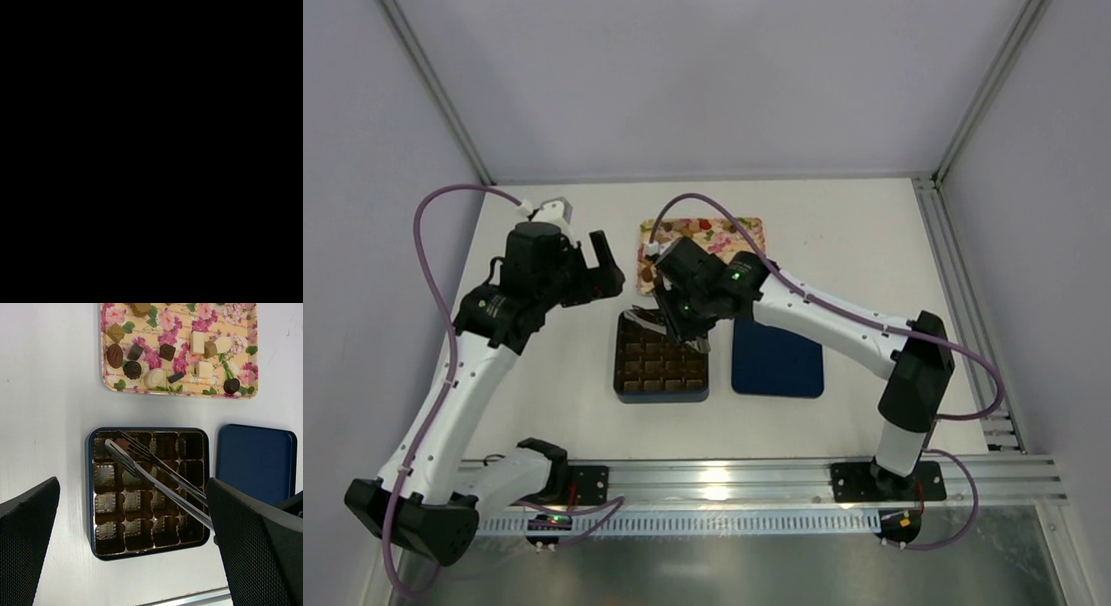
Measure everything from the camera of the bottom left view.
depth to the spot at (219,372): 45.9 cm
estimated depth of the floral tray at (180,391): 42.9 cm
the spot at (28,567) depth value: 10.6 cm
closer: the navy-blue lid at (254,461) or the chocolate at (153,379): the chocolate
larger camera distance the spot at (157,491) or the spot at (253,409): the spot at (253,409)
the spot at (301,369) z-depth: 53.5 cm
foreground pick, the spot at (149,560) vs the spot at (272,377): the spot at (149,560)
